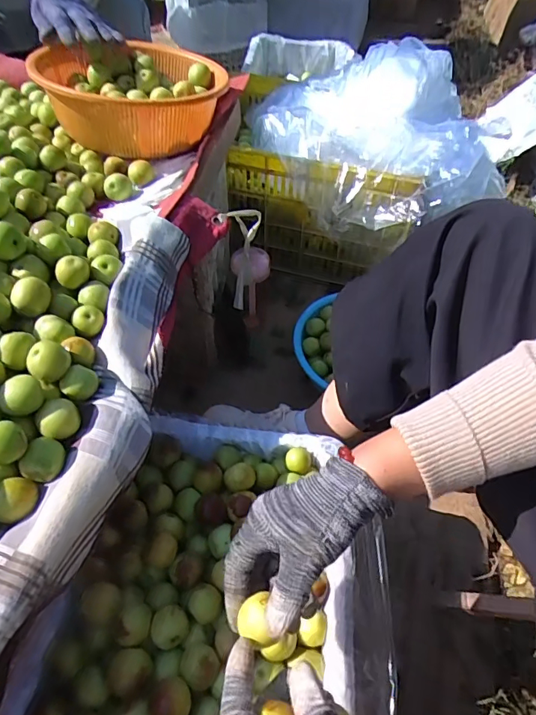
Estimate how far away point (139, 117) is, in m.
0.658
